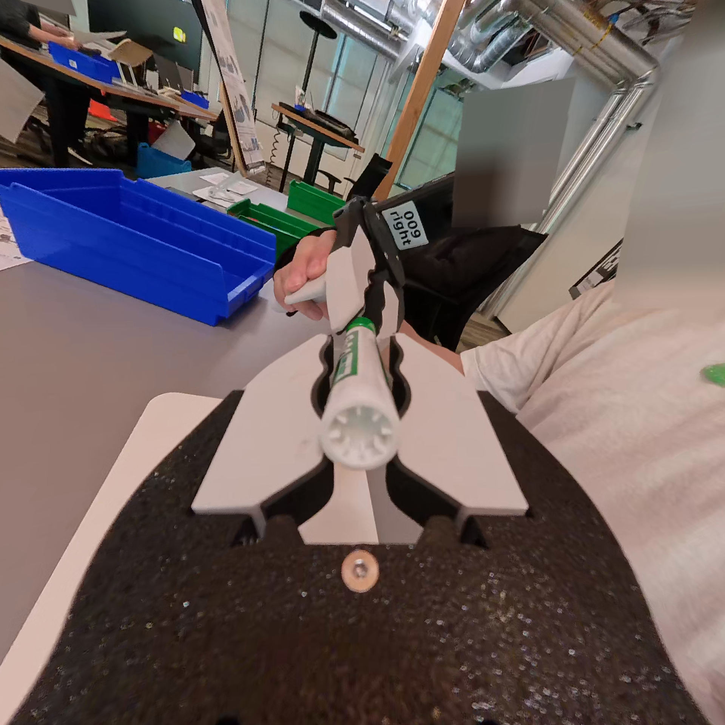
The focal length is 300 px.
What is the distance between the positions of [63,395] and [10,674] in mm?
206

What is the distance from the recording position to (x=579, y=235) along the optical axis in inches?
123.28

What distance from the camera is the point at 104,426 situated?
0.28 m

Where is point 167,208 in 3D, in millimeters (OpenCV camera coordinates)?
(-350, -276, 546)

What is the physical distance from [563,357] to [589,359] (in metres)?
0.04

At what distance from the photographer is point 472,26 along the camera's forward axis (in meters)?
3.27

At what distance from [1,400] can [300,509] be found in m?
0.35

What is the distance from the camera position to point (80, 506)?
0.22m

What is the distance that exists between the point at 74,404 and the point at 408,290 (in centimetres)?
104.6

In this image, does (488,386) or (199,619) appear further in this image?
(488,386)

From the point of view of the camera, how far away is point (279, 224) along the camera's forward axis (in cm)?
91.9

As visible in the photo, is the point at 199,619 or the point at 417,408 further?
the point at 417,408

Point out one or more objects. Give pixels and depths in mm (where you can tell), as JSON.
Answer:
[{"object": "blue bin", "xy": [137, 243], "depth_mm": 377}, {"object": "white dry-erase marker", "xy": [355, 392], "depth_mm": 66}, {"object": "cap", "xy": [359, 323]}, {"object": "grey table", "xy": [118, 353], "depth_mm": 346}]

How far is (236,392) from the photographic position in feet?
0.30

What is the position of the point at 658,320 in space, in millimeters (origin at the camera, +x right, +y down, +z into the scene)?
(306, -43, 315)

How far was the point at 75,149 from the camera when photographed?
2744 mm

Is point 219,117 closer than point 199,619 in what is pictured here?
No

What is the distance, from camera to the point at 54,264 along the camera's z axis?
1.360 ft
